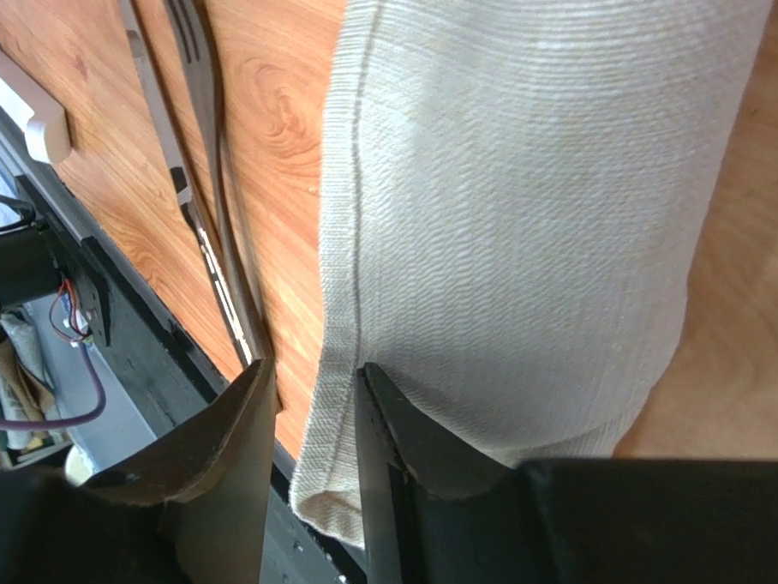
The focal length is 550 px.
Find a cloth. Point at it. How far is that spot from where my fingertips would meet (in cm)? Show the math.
Where the fingertips would meet: at (312, 370), depth ≈ 14.9 cm
Cloth: at (529, 114), depth ≈ 10.0 cm
Forward = object depth - fingertip depth = 10.0 - 14.9 = -4.9 cm
Right of the fingertips ≈ 4.0 cm
Down from the fingertips ≈ -5.2 cm
Straight-line distance = sqrt(forward^2 + right^2 + down^2) = sqrt((-4.9)^2 + 4.0^2 + (-5.2)^2) = 8.2 cm
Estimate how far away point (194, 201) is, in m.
0.254
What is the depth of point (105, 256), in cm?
43.4
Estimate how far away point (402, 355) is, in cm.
13.7
